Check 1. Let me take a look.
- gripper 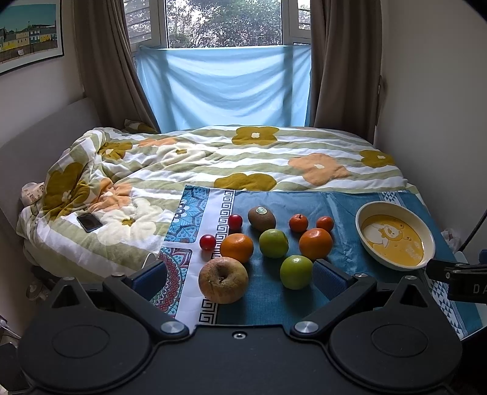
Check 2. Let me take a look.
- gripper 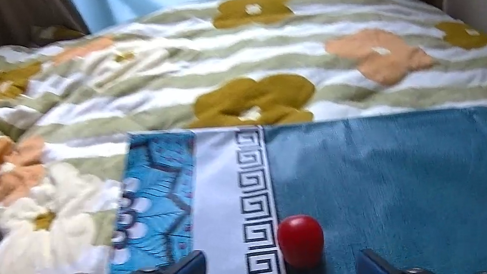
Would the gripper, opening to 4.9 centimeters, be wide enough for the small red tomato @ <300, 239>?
yes
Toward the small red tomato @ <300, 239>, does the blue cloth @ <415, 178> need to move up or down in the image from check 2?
down
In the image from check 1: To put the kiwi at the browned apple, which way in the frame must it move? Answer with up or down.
down
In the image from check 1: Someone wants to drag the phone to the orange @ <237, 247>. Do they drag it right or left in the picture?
right
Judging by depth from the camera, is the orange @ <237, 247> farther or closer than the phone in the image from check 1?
closer
